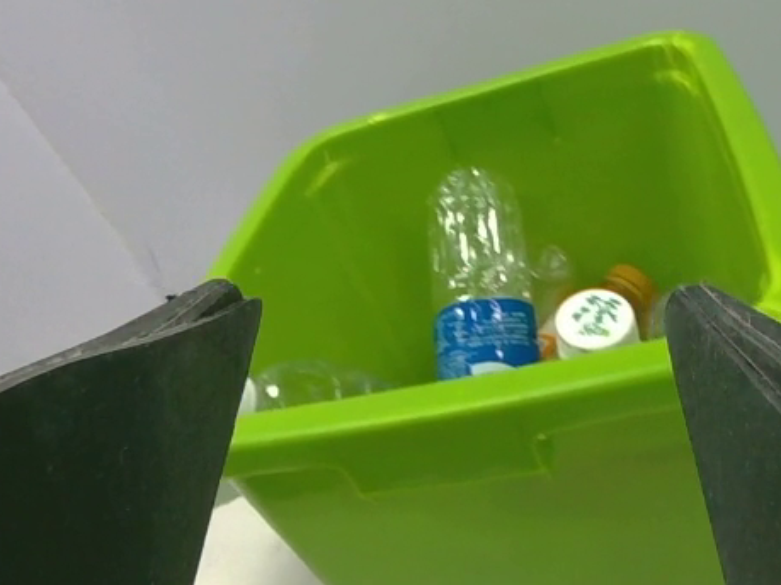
Using a depth slice that isolates whichever of the plastic bottle at column 485, row 330 and the cap at column 596, row 322 is nearer, would the slice exclude the cap at column 596, row 322?
=> no
Is `depth(the cap at column 596, row 322) - depth(the plastic bottle at column 485, row 330)` positive or negative?
=> negative
To put the cap at column 596, row 322 at the image centre by sliding the object itself, should it move left or right?
=> left
